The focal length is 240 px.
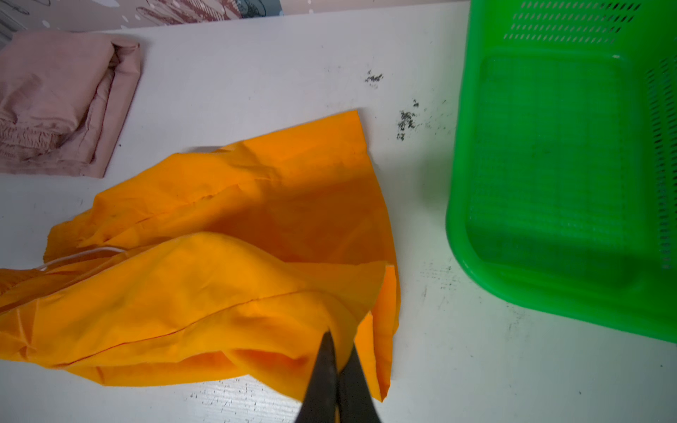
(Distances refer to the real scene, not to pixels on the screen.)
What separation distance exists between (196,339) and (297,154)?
25.2 centimetres

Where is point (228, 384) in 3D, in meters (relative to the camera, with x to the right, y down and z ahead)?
(-0.138, 0.210, 0.301)

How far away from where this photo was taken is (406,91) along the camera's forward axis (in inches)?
14.46

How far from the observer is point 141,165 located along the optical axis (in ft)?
1.339

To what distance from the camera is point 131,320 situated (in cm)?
20.5

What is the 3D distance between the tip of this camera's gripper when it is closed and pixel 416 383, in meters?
0.243

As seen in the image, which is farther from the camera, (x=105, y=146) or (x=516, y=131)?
(x=105, y=146)

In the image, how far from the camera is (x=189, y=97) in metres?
0.431

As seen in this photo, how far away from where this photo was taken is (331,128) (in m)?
0.358

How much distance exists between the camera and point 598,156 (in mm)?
297

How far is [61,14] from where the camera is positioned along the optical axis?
50.7 centimetres

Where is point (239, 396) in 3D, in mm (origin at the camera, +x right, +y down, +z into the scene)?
(-123, 221, 296)

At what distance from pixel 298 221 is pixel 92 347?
22.7 centimetres

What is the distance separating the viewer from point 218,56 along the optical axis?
446 mm

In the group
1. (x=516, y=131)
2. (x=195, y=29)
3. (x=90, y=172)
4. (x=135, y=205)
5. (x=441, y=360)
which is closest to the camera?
(x=441, y=360)

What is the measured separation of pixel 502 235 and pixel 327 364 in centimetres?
30.1

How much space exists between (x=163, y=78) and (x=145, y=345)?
45.5 cm

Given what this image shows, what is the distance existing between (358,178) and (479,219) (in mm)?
163

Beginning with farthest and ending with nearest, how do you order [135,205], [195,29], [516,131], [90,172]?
[195,29], [90,172], [135,205], [516,131]

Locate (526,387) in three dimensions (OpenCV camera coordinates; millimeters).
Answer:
(204, 183, 256)

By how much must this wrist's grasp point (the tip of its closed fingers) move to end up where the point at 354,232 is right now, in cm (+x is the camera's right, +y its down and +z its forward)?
(2.4, -2.0, 22.1)

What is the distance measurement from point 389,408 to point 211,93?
0.519 metres

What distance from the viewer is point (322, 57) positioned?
0.408 meters

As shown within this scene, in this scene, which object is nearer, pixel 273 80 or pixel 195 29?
pixel 273 80

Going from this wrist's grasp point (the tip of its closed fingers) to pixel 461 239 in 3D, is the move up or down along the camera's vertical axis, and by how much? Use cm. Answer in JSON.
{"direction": "up", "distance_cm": 2.4}

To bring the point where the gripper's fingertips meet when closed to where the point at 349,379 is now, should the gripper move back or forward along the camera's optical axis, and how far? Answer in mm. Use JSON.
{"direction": "back", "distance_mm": 25}
